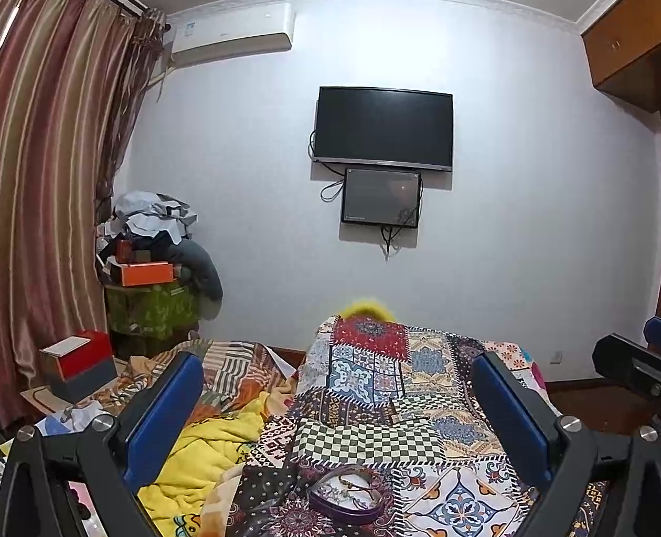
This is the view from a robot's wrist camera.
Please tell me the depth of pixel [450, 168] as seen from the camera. The depth is 153.6 cm.
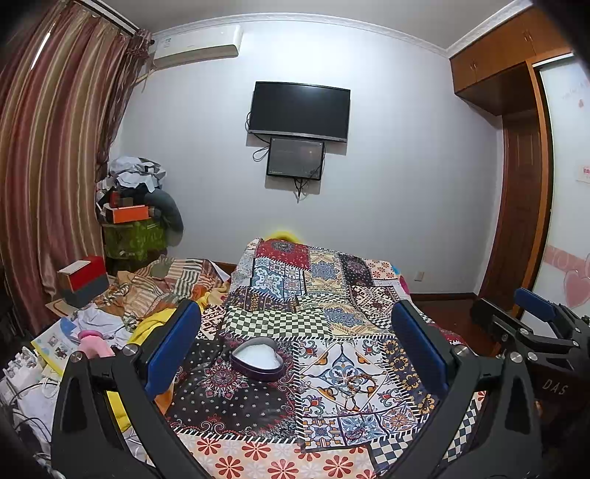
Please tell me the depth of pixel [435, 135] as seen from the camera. The depth is 155.0 cm.
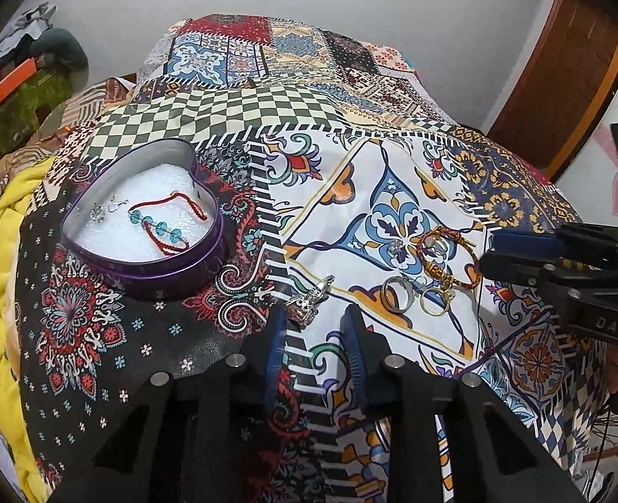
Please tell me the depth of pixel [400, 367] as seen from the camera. The depth is 7.2 cm.
